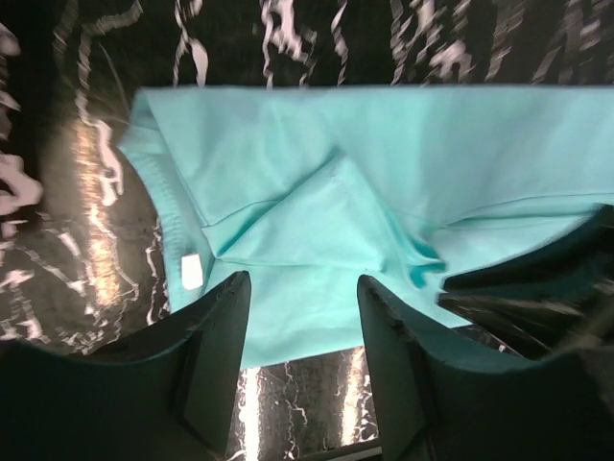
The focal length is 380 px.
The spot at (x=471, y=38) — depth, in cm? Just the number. 27.6
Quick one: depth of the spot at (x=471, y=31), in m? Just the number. 0.274
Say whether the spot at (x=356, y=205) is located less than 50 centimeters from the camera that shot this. Yes
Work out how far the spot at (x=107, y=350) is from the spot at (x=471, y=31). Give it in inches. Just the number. 12.2
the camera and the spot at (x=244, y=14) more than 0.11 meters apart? Yes
